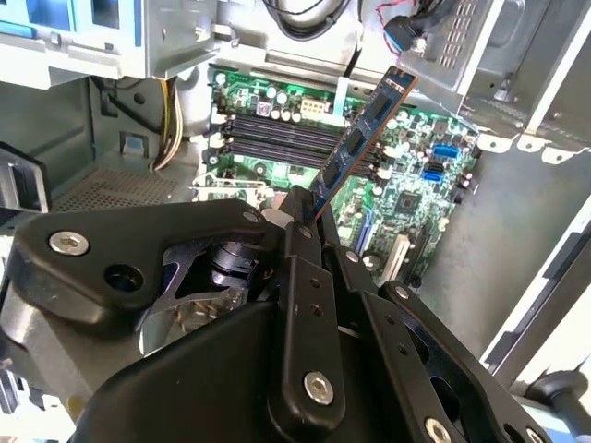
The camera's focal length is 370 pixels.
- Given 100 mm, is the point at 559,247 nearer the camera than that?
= No.
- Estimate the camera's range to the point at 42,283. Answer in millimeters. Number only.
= 64
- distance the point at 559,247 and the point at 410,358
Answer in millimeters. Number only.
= 176
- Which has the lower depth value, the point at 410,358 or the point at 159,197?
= point at 410,358
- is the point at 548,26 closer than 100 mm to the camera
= No.
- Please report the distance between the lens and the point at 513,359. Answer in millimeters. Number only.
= 241
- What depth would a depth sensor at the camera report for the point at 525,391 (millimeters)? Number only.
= 515
